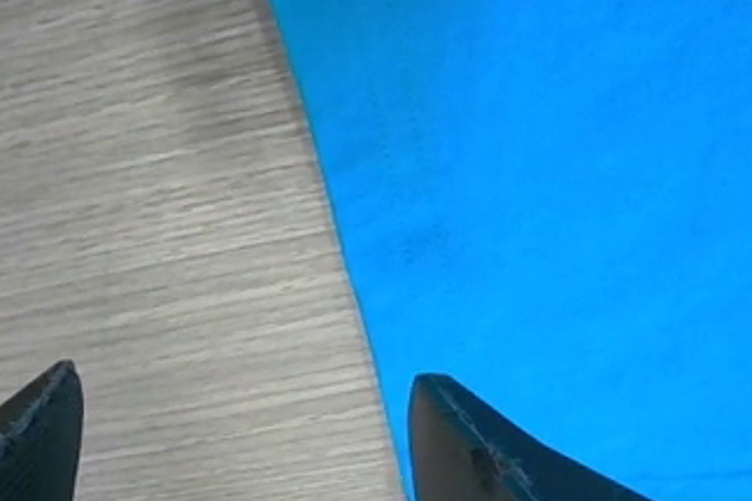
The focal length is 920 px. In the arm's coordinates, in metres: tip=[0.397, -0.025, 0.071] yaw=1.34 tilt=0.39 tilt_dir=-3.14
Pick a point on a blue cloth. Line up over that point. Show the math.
Blue cloth: pixel (650, 38)
Spot straight below the gripper: (278, 233)
Gap right in the image ≈ 0.069 m
Gap up in the image ≈ 0.046 m
Image right, in the arm's axes = (cos(yaw), sin(yaw)) = (cos(1.34), sin(1.34)) = (0.229, 0.973)
Image up, in the arm's axes = (-sin(yaw), cos(yaw)) = (-0.973, 0.229)
Move = gap right · image right + gap up · image up = 0.069 · (0.229, 0.973) + 0.046 · (-0.973, 0.229) = (-0.029, 0.078) m
New position = tip + move = (0.397, -0.025) + (-0.029, 0.078) = (0.368, 0.053) m
Length of the move = √((-0.029)² + 0.078²) = 0.083 m
Lined up already (within 0.02 m)? 0.083 ≥ 0.02, so no
